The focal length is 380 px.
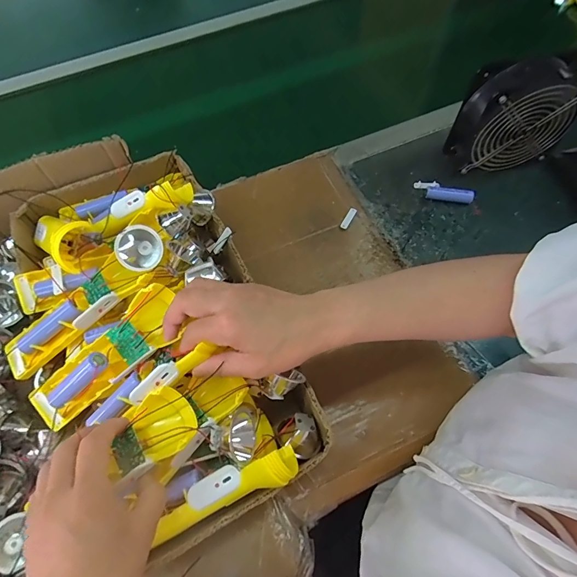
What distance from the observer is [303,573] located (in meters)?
0.351

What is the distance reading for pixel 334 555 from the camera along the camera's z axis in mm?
500

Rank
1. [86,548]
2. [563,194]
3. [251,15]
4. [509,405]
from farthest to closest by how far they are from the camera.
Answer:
[251,15], [563,194], [509,405], [86,548]

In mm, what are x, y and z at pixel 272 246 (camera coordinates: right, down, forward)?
(-22, -58, 524)

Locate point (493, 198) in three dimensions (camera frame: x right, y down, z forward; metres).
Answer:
(0.286, -0.126, 0.530)

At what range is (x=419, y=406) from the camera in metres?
0.433

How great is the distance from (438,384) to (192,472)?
0.285 metres

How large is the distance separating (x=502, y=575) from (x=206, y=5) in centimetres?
183.9

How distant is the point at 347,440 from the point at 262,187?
0.364 metres

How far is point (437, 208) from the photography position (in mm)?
544

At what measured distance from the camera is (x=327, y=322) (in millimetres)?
288

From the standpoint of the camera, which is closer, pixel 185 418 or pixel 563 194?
pixel 185 418

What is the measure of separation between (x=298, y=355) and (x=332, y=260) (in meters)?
0.246

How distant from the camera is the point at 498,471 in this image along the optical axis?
251mm

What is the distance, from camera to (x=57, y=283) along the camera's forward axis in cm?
37.4

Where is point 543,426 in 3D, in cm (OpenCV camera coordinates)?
(16.5, 8.9, 24.7)

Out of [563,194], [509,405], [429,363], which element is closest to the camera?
[509,405]

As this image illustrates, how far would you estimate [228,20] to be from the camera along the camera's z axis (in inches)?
58.98

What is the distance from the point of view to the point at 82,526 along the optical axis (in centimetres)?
22.9

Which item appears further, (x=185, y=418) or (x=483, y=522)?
(x=185, y=418)

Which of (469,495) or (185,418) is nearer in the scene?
(469,495)

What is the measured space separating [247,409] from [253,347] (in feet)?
0.315

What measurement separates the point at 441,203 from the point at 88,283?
18.26 inches
